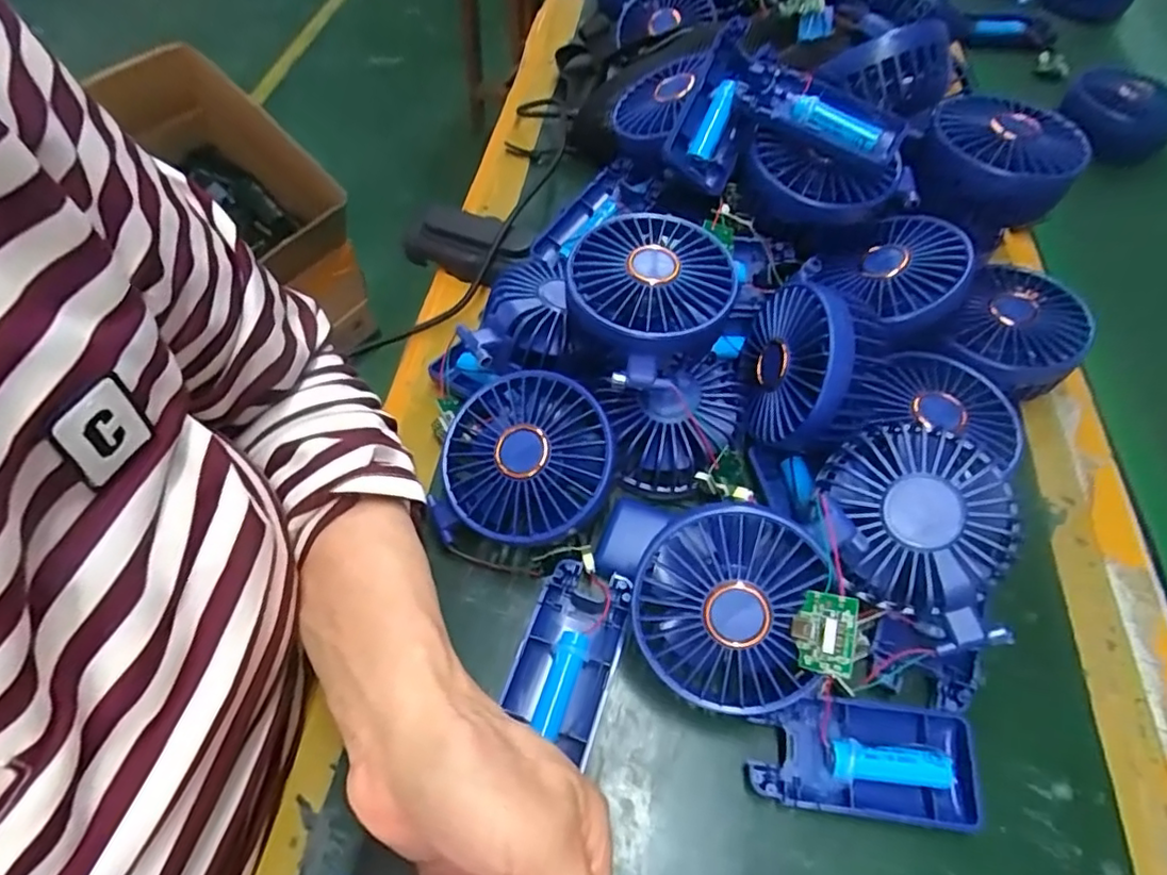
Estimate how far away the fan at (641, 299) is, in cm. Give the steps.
Opposite edges: (565, 289), (738, 289)
Real size ~ 9.0 cm
Size in pixels = 738 - 565 = 173 px
Focal length ~ 630 px
Depth = focal length * real size / size in pixels = 630 * 9.0 / 173 = 32.8 cm
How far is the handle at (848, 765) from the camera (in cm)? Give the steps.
Opposite edges: (745, 763), (980, 797)
Real size ~ 10.2 cm
Size in pixels = sqrt((980 - 745)**2 + (797 - 763)**2) = 237 px
Depth = focal length * real size / size in pixels = 630 * 10.2 / 237 = 27.1 cm
